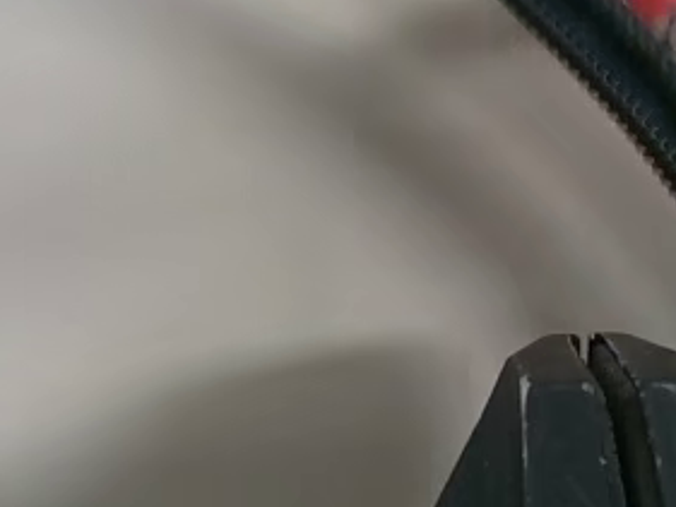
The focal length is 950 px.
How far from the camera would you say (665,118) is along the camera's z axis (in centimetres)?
9.9

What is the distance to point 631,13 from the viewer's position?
0.335 feet

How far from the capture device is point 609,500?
0.064 metres

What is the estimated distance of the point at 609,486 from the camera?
0.065 m
